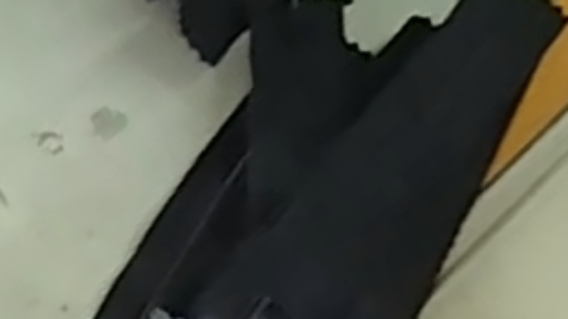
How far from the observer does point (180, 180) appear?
0.397 metres

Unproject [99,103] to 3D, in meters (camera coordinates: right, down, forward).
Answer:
(-0.065, -0.020, 0.412)

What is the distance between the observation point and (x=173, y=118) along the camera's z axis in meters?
0.410

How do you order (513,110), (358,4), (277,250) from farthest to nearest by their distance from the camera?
1. (358,4)
2. (513,110)
3. (277,250)

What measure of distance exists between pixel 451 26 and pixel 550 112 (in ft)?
0.145

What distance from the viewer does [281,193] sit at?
0.362m

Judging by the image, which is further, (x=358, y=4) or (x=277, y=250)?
(x=358, y=4)

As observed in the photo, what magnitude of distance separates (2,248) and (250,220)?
0.085 metres

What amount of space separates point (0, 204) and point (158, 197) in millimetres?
53

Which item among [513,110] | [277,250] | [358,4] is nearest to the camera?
[277,250]

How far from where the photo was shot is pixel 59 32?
0.428 m

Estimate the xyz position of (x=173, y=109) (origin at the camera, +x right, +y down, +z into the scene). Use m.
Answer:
(-0.039, -0.018, 0.411)

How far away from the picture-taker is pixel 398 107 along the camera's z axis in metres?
0.376

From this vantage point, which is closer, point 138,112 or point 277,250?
point 277,250

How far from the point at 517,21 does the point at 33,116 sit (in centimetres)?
16.7

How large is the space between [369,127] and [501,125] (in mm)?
45

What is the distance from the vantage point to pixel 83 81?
416 millimetres

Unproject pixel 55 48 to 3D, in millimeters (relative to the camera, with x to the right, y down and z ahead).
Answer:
(-82, -40, 424)

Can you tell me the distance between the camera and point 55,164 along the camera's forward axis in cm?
40.3

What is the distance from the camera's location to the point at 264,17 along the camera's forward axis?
1.368ft

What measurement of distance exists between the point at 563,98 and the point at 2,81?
194mm

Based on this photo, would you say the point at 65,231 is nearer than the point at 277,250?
No

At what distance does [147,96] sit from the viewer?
0.414 meters
